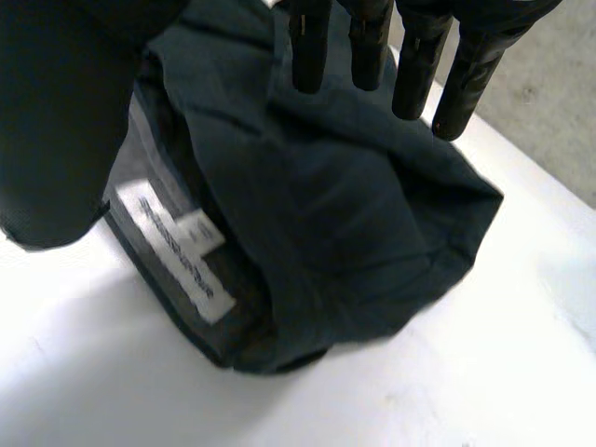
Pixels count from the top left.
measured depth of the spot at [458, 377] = 21 centimeters
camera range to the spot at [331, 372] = 18 centimeters
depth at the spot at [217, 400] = 15 centimeters
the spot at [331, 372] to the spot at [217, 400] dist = 6 centimeters
